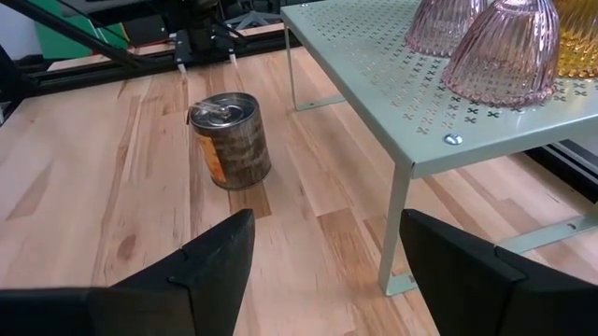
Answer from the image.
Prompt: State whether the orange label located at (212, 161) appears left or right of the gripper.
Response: From what I can see, left.

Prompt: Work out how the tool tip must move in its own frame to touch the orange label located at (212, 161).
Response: Go 11.4 cm left, 5.5 cm down and 22.1 cm forward.

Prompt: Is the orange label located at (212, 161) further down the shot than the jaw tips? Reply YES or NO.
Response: NO.

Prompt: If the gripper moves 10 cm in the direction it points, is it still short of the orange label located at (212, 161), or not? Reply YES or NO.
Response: YES

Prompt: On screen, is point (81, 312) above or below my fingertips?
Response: Point (81, 312) appears below the fingertips in the picture.

